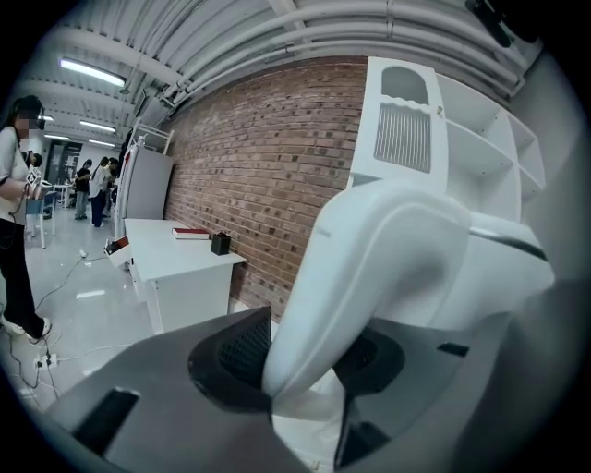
Operator: which is nearer, the point at 202,152 or the point at 381,144
Robot: The closer one is the point at 381,144.
Operator: Tell me the distance from the viewpoint to the point at 181,292. Use centimeters. No need to be exact.
Robot: 55 centimeters.
Operator: Give an estimate of the distance between the point at 199,219 and the point at 381,144. Use centimeters. No need to be exact.
Robot: 148 centimeters
Operator: Let me know the depth of the point at 242,281. Use centimeters. No need to be exact.
Robot: 101 centimeters or so.
Operator: Work out how far the point at 414,176 is from the camera's viewpoint. Use centimeters. No need to be exact.
Robot: That's 32 centimeters.
Operator: Is the camera more than 200 centimeters away from the point at 199,219? Return a boolean.
Robot: false
